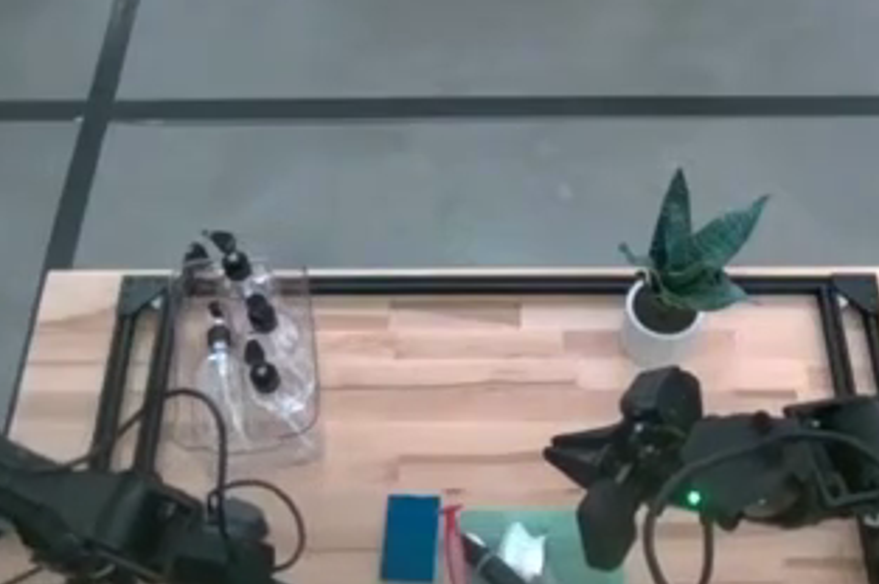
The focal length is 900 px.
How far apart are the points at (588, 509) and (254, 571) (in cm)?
34.1
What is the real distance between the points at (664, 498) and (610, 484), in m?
0.054
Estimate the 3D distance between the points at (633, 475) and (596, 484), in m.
0.047
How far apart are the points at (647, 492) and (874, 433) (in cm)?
16.4
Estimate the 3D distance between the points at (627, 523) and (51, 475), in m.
0.476
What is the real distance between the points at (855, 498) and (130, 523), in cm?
57.2
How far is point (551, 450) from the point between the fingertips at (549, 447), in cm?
1.5
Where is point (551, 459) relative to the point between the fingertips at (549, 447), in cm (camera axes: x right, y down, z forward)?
0.1, 0.9, -1.2
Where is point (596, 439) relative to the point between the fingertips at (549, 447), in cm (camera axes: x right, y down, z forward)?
3.7, -0.8, -1.9
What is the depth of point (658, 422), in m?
0.618
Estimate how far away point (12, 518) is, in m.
0.857
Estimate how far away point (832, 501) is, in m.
0.582
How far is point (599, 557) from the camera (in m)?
0.644
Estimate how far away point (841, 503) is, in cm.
58.1
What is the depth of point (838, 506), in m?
0.585
